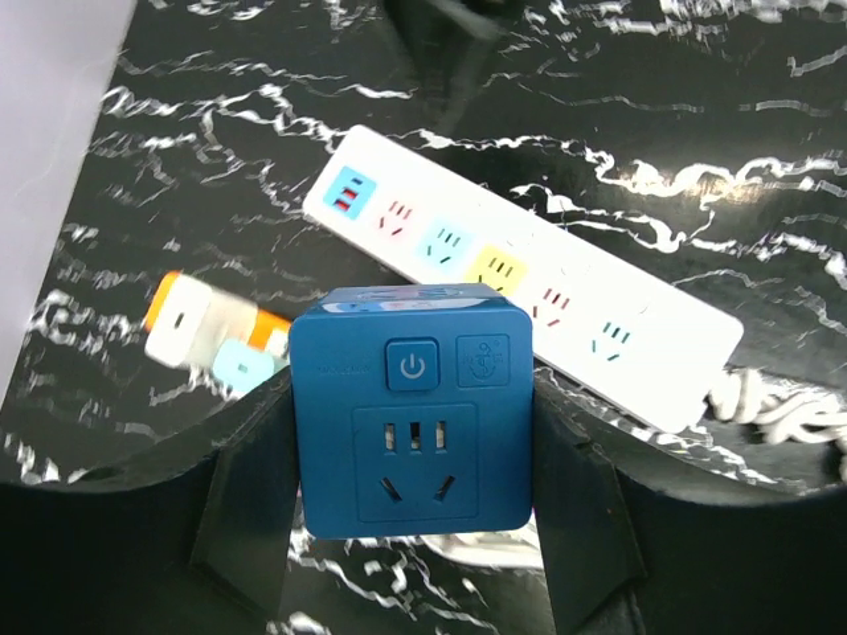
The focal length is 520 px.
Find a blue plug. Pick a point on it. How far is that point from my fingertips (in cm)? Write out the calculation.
Where the fingertips would meet: at (418, 389), depth ≈ 14.9 cm
Blue plug: at (413, 457), depth ≈ 12.7 cm
Ahead = object depth - fingertip depth = 12.7 - 14.9 = -2.2 cm
Right of the fingertips ≈ -0.1 cm
Down from the fingertips ≈ 1.4 cm
Total distance = √(ahead² + right² + down²) = √((-2.2)² + (-0.1)² + 1.4²) = 2.6 cm
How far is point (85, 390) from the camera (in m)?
0.444
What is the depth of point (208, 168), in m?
0.452
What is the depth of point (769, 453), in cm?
31.1
